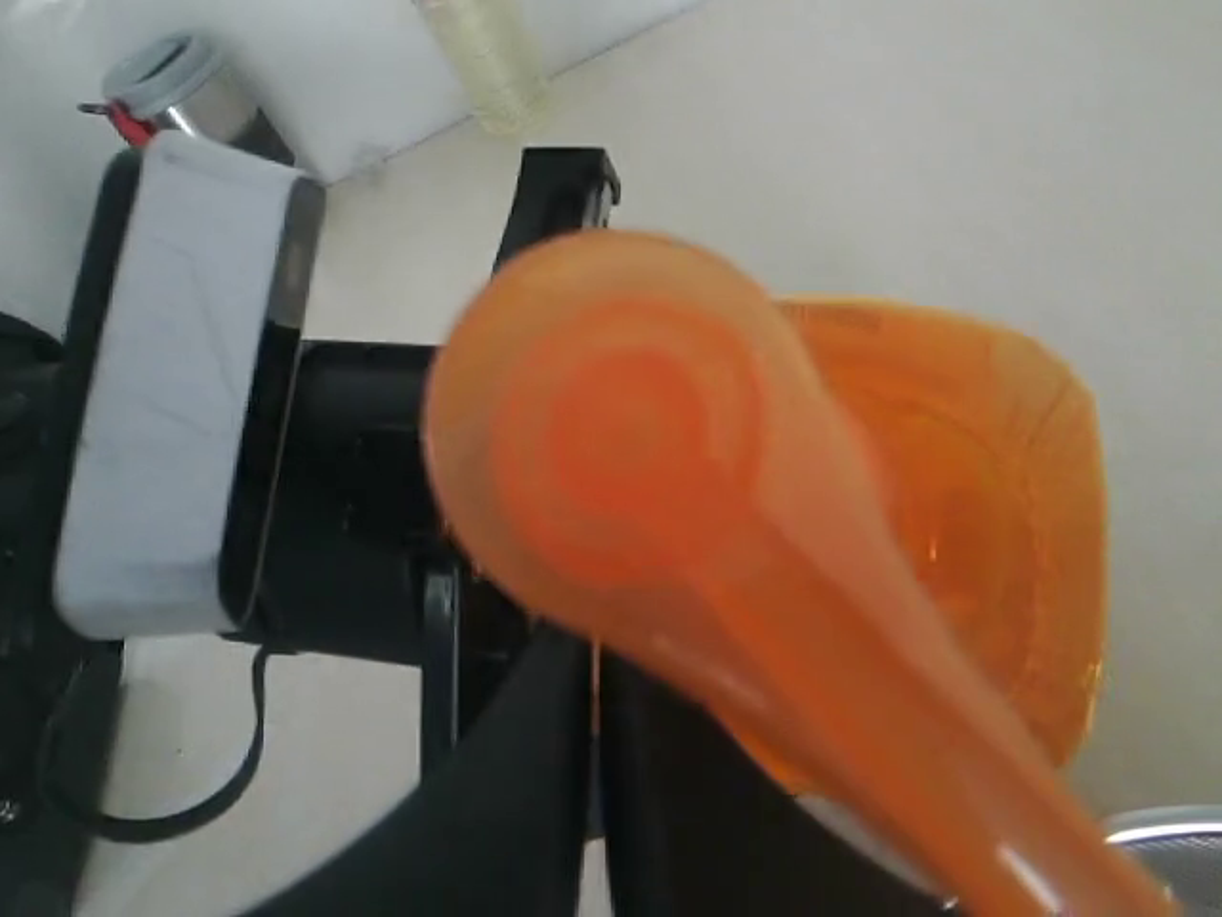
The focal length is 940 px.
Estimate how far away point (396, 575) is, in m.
0.173
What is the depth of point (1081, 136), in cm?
50.6
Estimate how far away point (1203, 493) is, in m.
0.341
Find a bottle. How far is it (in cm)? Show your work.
Location: (485, 39)
Endpoints: (456, 72), (527, 34)
Size in pixels = √((527 - 456)² + (72 - 34)²) = 81 px
Real size ≈ 5.9 cm
Distance from the camera = focal length · real size / size in pixels = 940 · 5.9 / 81 = 68.5 cm
